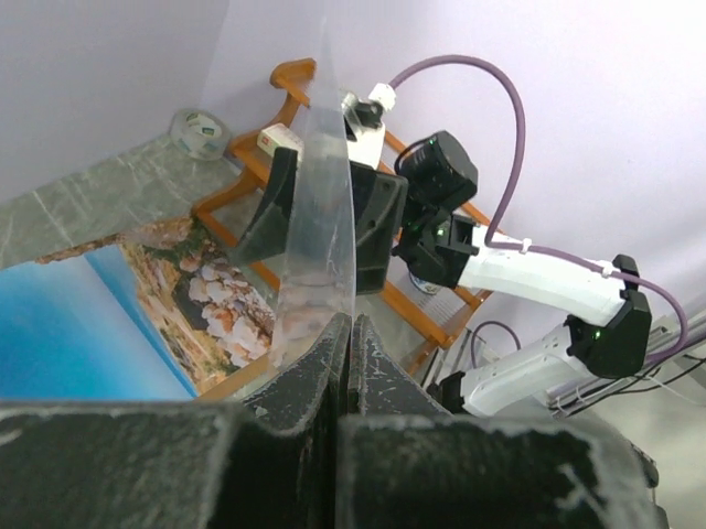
Question: Could you figure out which of the point at (x=412, y=175) and the point at (x=429, y=21) is farther away? Answer in a sentence.
Answer: The point at (x=429, y=21) is further away.

Question: Compare the depth of the point at (x=484, y=112) and the point at (x=446, y=157); which is closer to the camera? Answer in a sentence.
Answer: The point at (x=446, y=157) is nearer.

Question: What depth does the camera see the point at (x=601, y=127) at? (Unit: centimetres) Tell me briefly.
Answer: About 71.1cm.

Question: Taking 50cm as the threshold, is the point at (x=54, y=310) beyond it from the camera? Reply YES or NO.
Answer: YES

Question: Camera distance of the point at (x=182, y=63)? (Unit: centimetres) Tell me briefly.
Answer: About 89.1cm from the camera.

Question: How far apart are the point at (x=182, y=63) and the point at (x=429, y=21) in real space, point to point? (Unit: centimetres) Answer in a sentence.
Answer: I get 45.9cm.

Question: How far from the point at (x=54, y=310) is the point at (x=412, y=175)? (Unit: centimetres) Tell me briefly.
Answer: approx 53.1cm

Question: Could you work out the distance between the point at (x=446, y=157) and the point at (x=601, y=127)? (Unit: centimetres) Tell me briefly.
Answer: approx 41.4cm

